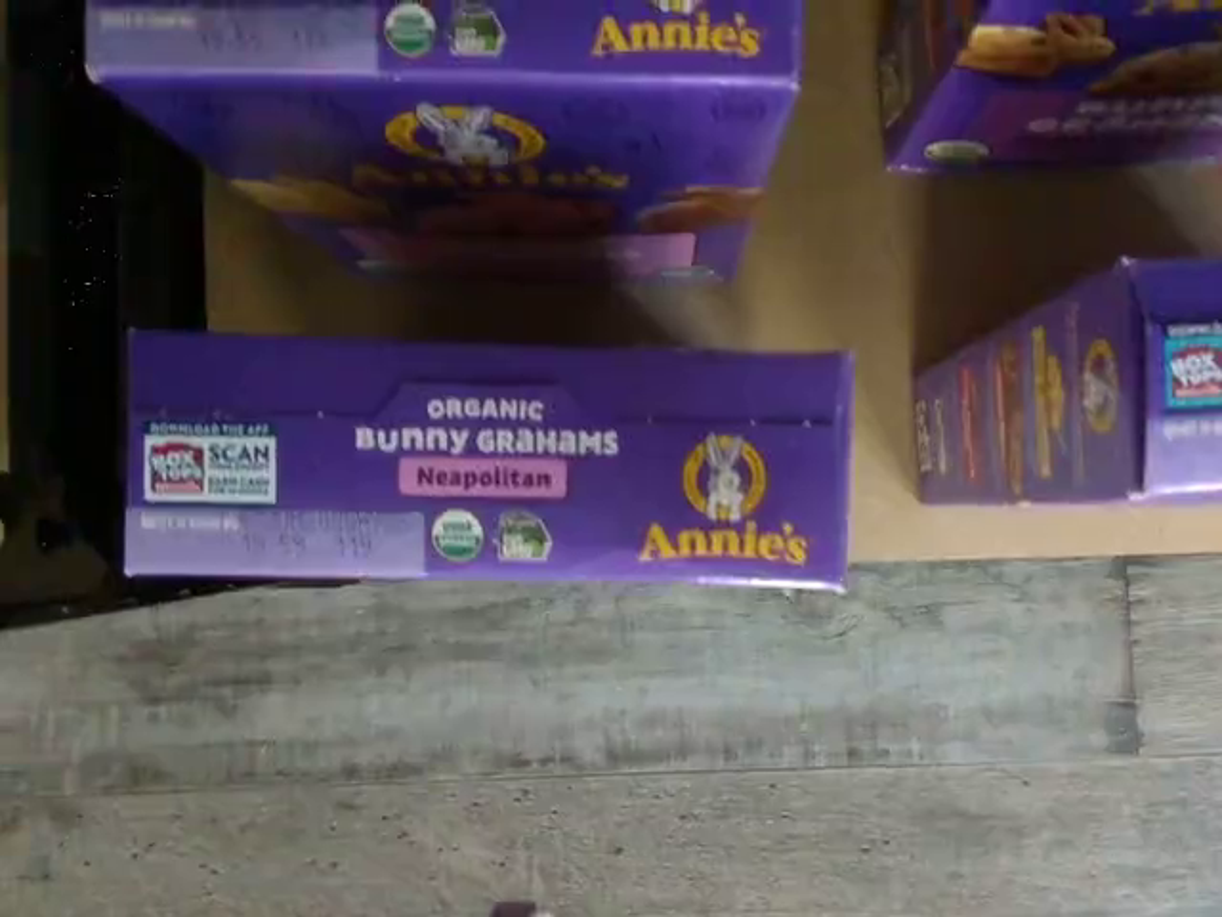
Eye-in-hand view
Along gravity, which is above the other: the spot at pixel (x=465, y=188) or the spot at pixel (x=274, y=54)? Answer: the spot at pixel (x=274, y=54)
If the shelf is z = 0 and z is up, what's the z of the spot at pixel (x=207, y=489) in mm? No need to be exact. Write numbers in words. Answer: two hundred four millimetres
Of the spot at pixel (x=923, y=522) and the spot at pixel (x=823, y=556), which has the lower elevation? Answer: the spot at pixel (x=923, y=522)
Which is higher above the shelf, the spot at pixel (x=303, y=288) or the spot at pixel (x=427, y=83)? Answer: the spot at pixel (x=427, y=83)
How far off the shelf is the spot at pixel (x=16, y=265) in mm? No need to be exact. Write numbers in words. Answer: sixty-three millimetres
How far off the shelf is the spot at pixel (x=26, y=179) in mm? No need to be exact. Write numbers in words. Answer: sixty-two millimetres
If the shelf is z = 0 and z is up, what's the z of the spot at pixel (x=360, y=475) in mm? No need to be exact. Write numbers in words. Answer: two hundred four millimetres
